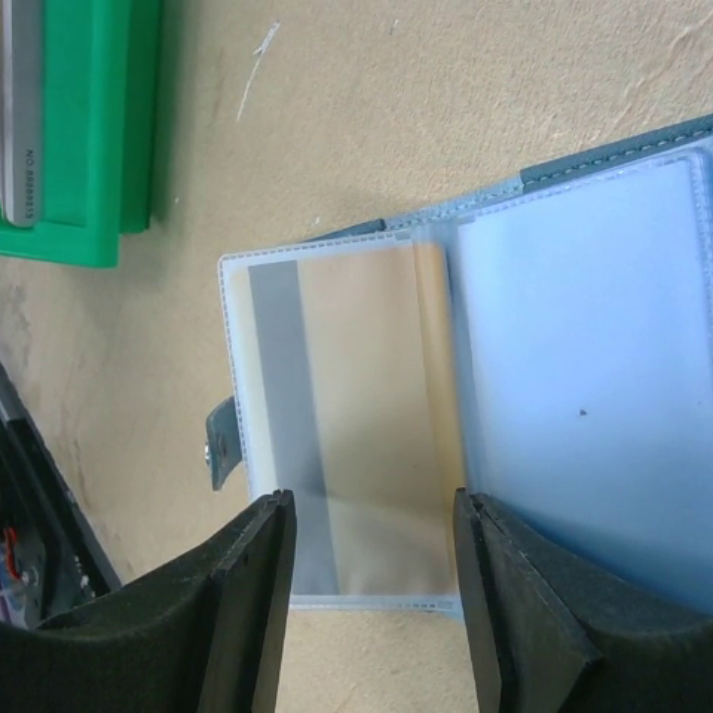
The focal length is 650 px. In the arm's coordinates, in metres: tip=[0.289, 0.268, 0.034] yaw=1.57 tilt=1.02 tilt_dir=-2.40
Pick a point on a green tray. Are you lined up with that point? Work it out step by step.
Green tray: at (98, 30)
Spot straight below the gripper: (388, 476)
Error right in the picture ≈ -0.132 m
Error up in the picture ≈ 0.131 m
Picture right, in the arm's axes = (cos(yaw), sin(yaw)) = (cos(1.57), sin(1.57)) = (0.001, 1.000)
Picture up, in the arm's axes = (-sin(yaw), cos(yaw)) = (-1.000, 0.001)
Move = error right × picture right + error up × picture up = -0.132 × (0.001, 1.000) + 0.131 × (-1.000, 0.001) = (-0.131, -0.132) m
Target = tip + move = (0.289, 0.268) + (-0.131, -0.132) = (0.158, 0.136) m
Length of the move = √((-0.131)² + (-0.132)²) = 0.186 m
Lined up (within 0.02 m)? 0.186 ≥ 0.02, so no
